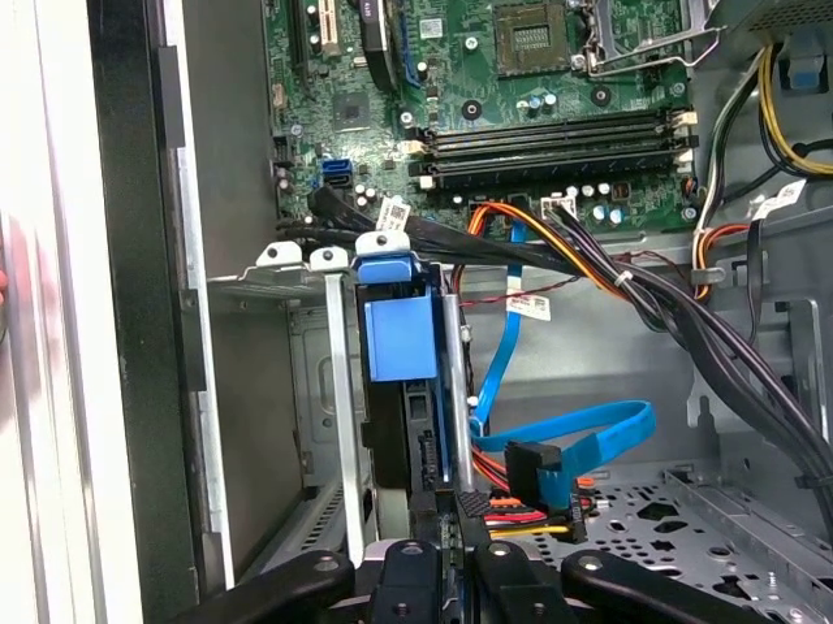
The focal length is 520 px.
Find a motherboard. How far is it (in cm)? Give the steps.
Location: (444, 107)
Opposite edges: (272, 117), (695, 117)
Apparent span = 695 - 272 = 423 px
Actual span: about 24.1 cm
Depth = focal length * actual span / apparent span = 520 * 24.1 / 423 = 29.6 cm
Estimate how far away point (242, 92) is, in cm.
26.3
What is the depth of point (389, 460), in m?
0.172
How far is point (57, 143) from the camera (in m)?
0.342
